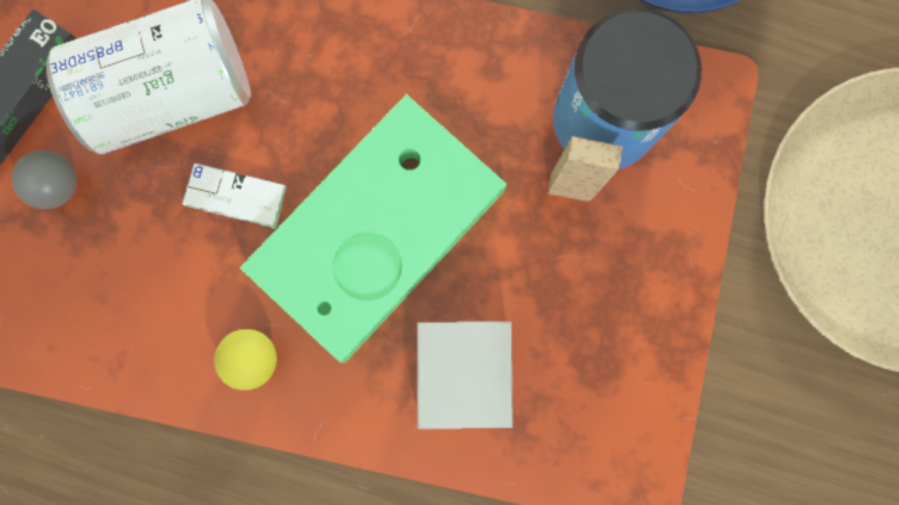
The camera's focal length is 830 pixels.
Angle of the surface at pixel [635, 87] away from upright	90°
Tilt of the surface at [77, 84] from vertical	81°
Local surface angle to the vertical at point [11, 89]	90°
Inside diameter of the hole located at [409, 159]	1.5cm
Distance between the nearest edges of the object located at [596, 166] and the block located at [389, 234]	3.0cm
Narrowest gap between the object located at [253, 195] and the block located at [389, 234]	0.8cm
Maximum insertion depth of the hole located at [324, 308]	0.9cm
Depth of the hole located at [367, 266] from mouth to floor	0.4cm
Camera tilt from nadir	7°
